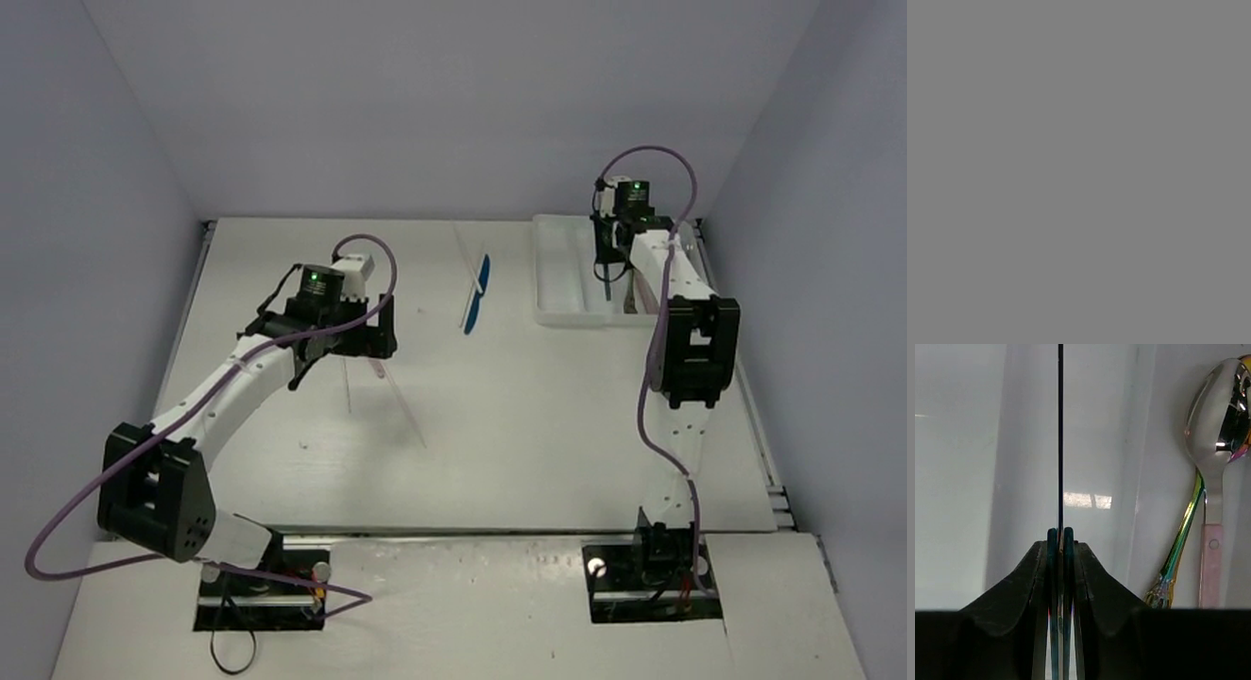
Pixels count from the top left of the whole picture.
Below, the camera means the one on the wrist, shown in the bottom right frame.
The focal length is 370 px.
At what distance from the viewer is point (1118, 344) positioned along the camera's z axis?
0.226m

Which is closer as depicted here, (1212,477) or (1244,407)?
(1244,407)

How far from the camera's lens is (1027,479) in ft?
0.755

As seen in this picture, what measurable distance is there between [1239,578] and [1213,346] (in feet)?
0.482

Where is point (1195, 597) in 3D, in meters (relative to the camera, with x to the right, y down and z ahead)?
(0.075, 0.057, 0.254)

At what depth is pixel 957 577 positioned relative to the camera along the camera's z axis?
0.766ft

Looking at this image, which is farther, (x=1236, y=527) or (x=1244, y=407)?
(x=1236, y=527)

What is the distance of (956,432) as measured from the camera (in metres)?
0.221

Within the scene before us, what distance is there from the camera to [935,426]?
0.719 ft

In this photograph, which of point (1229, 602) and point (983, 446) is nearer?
point (983, 446)

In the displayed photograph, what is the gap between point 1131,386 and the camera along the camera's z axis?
0.757ft

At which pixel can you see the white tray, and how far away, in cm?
(1153, 415), 23.5 cm

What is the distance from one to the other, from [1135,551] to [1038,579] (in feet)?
0.493

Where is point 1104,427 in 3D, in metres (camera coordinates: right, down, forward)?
(0.013, -0.053, 0.232)

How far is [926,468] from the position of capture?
0.222m

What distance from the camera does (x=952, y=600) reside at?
0.235 m

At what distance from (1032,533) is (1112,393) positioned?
0.100 m

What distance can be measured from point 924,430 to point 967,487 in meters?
0.043

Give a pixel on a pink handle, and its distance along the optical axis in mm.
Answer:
(1212,566), 242 mm

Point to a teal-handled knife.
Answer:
(1060, 415)
